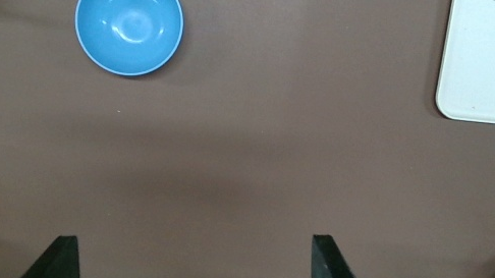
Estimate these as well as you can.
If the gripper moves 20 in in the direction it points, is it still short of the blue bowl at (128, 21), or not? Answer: No
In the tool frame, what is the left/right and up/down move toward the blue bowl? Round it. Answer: Left 5 in / up 5 in
